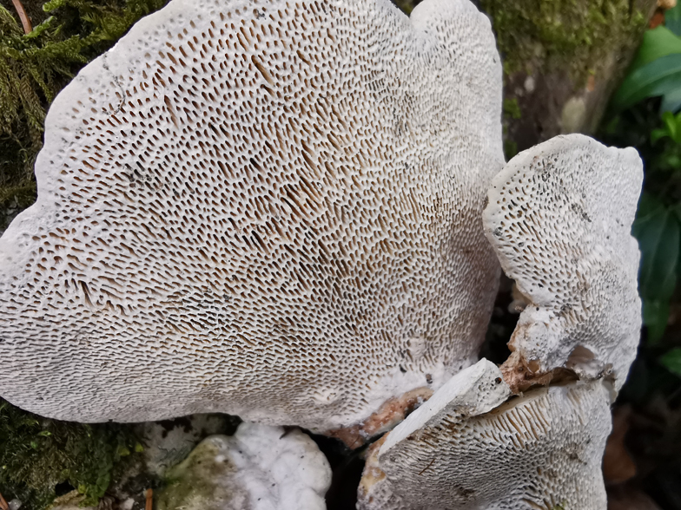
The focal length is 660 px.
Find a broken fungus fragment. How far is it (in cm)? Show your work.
Location: (569, 258)
Edges: (564, 136), (579, 375)
Size in the image = sqrt((579 - 564)^2 + (375 - 136)^2) = 239 px
True size ≈ 4.8 cm
Depth = focal length * true size / size in the image = 660 * 4.8 / 239 = 13.3 cm
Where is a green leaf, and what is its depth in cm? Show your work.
Location: (657, 248)
Edges: (653, 197), (659, 300)
Size in the image = sqrt((659 - 653)^2 + (300 - 197)^2) = 103 px
True size ≈ 3.3 cm
Depth = focal length * true size / size in the image = 660 * 3.3 / 103 = 21.1 cm
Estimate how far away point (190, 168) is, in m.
0.11
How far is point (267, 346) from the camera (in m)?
0.13
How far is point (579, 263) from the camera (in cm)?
13.0
